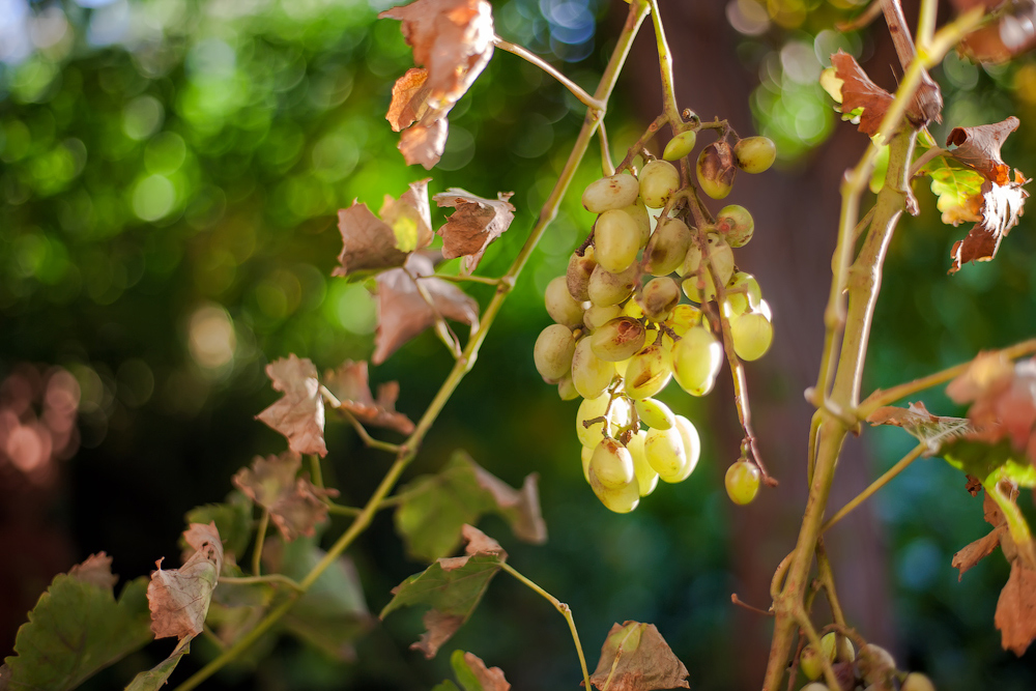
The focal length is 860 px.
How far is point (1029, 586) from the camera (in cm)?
24.2
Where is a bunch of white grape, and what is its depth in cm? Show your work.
Position in the image: (649, 327)
Endpoints: (624, 511), (677, 138)
Apparent span = sqrt((677 - 624)**2 + (511 - 138)**2) = 377 px
Real span ~ 12.1 cm
Distance from the camera = focal length * real span / apparent span = 860 * 12.1 / 377 = 27.6 cm
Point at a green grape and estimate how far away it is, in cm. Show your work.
Position in the image: (696, 361)
Endpoints: (692, 395), (701, 326)
Apparent span = sqrt((701 - 692)**2 + (395 - 326)**2) = 70 px
Real span ~ 2.1 cm
Distance from the camera = focal length * real span / apparent span = 860 * 2.1 / 70 = 25.8 cm
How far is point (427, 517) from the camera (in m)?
0.47
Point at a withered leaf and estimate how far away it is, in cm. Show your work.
Position in the image: (450, 588)
Endpoints: (410, 646), (494, 540)
Apparent span = sqrt((494 - 410)**2 + (646 - 540)**2) = 135 px
Real span ~ 5.0 cm
Distance from the camera = focal length * real span / apparent span = 860 * 5.0 / 135 = 31.9 cm
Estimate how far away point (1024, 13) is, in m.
0.24
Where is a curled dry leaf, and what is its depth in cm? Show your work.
Position in the image: (186, 586)
Endpoints: (164, 637), (214, 523)
Apparent span = sqrt((214 - 164)**2 + (637 - 523)**2) = 124 px
Real span ~ 4.3 cm
Distance from the camera = focal length * real span / apparent span = 860 * 4.3 / 124 = 29.8 cm
